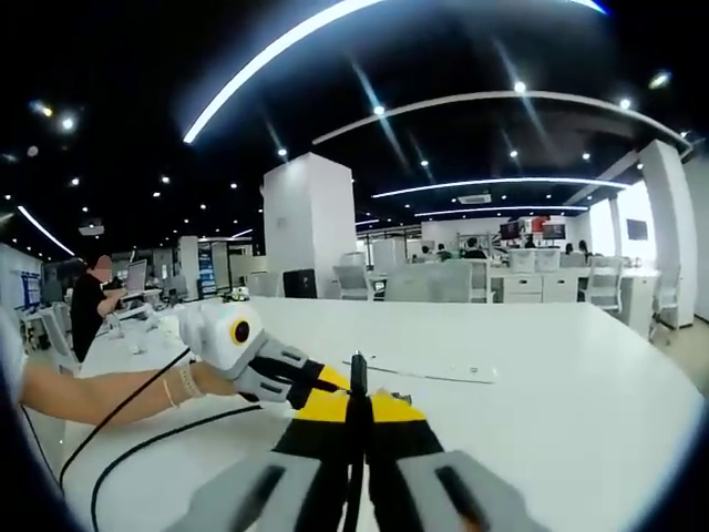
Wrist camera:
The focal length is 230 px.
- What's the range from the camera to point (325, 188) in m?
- About 3.14 metres.
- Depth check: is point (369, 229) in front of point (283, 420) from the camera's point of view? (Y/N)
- N.
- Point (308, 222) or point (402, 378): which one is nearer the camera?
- Point (402, 378).
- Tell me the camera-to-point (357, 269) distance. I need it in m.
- About 2.67 metres.
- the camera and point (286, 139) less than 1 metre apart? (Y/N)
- N.
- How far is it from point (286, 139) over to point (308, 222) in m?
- About 1.43 metres.
